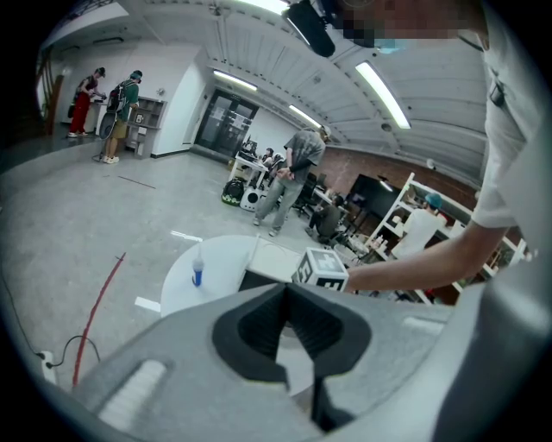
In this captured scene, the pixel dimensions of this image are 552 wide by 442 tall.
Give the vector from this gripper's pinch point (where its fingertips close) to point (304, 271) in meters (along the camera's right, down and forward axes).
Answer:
(0.032, 0.037, 0.105)

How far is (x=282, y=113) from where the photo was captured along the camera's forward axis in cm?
382.1

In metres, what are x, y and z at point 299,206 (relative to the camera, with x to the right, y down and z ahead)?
(0.533, -0.362, 3.683)

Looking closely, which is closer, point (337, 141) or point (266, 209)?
point (266, 209)

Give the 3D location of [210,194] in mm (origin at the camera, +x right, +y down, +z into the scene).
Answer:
(-1191, -420, 2036)

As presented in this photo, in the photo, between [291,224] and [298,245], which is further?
[291,224]

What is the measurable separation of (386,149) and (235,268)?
4.075 m

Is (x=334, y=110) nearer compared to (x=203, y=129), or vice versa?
(x=334, y=110)

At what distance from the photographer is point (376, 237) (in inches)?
80.04

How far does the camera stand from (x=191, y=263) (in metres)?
0.298

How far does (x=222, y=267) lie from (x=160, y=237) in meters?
1.073

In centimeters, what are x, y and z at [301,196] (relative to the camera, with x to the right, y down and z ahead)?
(52.3, -59.2, 329.0)

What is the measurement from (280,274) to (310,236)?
224.7 cm

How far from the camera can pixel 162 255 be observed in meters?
0.813

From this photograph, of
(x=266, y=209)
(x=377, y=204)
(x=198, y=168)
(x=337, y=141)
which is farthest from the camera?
(x=337, y=141)

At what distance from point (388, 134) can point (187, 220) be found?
12.877 feet

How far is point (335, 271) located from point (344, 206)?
3.461m

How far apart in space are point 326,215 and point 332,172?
8.175 ft

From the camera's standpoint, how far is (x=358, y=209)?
9.450 feet

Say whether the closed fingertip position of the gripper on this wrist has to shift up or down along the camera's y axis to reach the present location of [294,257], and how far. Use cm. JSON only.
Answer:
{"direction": "down", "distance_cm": 7.3}

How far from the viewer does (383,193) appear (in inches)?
86.59

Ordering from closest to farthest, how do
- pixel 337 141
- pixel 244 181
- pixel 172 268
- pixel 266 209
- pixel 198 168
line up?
pixel 172 268 → pixel 266 209 → pixel 198 168 → pixel 244 181 → pixel 337 141

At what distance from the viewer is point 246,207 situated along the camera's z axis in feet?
6.989

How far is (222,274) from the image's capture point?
32.6 centimetres

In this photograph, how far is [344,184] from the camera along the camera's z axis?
3.547m

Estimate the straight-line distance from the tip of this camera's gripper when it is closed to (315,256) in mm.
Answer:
112

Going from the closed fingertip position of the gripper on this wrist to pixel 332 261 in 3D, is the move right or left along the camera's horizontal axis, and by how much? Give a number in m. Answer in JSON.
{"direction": "right", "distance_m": 0.080}
